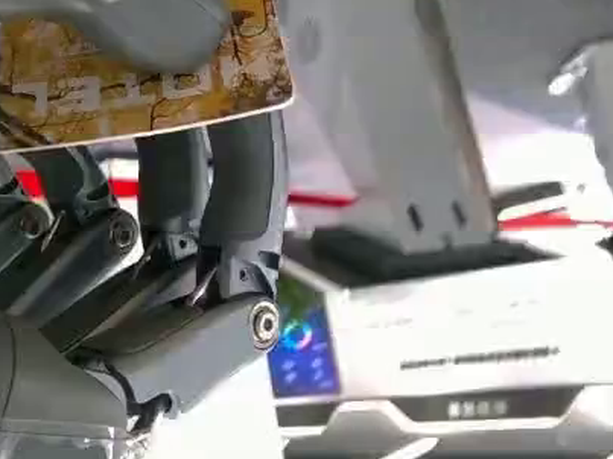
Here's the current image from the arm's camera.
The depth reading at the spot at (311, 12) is 1.3 meters.
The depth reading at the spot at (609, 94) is 3.3 meters.
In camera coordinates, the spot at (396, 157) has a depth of 1.2 meters.
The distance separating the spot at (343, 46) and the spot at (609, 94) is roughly 2.5 meters.
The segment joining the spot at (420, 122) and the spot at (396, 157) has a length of 0.1 meters.
